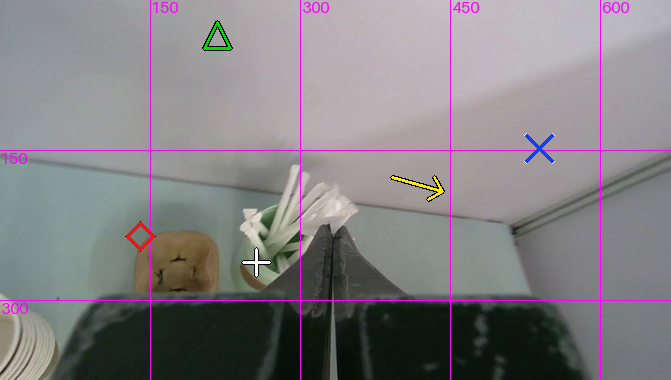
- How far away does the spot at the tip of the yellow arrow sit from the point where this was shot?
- 72.0 cm
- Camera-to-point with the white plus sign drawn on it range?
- 43.8 cm
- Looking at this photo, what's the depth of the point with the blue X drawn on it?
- 60.7 cm
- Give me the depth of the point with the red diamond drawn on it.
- 53.0 cm
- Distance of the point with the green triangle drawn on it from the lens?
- 35.7 cm
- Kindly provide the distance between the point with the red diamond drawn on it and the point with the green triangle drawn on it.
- 34.5 cm
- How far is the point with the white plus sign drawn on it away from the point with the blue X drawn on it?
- 52.5 cm
